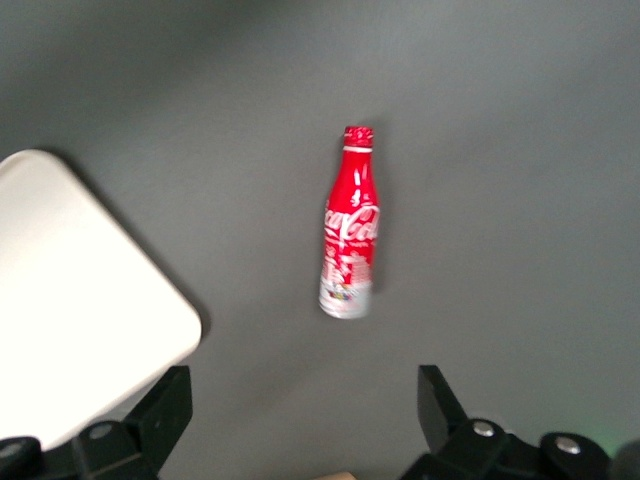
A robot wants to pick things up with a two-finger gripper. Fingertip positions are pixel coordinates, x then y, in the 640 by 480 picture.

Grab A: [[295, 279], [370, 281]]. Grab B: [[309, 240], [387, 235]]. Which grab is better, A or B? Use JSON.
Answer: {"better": "B", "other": "off_balance"}

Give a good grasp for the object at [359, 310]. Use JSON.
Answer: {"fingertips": [[313, 222], [385, 224]]}

